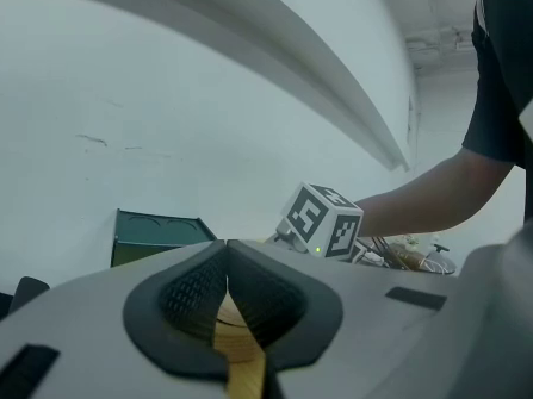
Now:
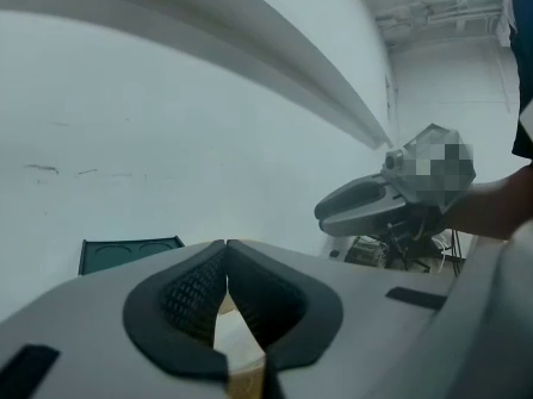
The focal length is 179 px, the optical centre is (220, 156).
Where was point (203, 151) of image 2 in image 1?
[232, 145]
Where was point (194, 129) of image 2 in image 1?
[228, 124]
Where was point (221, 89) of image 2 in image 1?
[254, 93]
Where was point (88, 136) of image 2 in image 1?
[138, 118]
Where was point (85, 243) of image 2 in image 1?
[118, 212]
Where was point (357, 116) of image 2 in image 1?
[376, 133]
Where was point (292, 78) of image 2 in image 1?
[318, 89]
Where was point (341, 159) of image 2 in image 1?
[356, 172]
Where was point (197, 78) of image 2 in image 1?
[235, 80]
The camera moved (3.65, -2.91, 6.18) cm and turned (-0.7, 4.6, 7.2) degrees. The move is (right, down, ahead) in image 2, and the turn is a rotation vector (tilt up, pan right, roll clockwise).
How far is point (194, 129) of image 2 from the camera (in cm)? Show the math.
Match in image 1: (228, 124)
Lens distortion: small
Corrected for the turn = (228, 124) rotated by (0.7, -4.6, -7.2) degrees = (209, 122)
Parallax in x = 209 − 194 = 15 px
Pixels from centre = 209 − 220 = -11 px
Depth = (focal length × move right − pixels from centre × move ahead) ÷ parallax = (179 × 3.65 − (-11) × 6.18) ÷ 15 = (653.35 − (-67.98)) ÷ 15 = 721.33 ÷ 15 = 48.1 cm
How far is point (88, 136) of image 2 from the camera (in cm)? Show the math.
Match in image 1: (138, 118)
Lens distortion: too large to triangulate
Depth by eye ≈ 34.0 cm
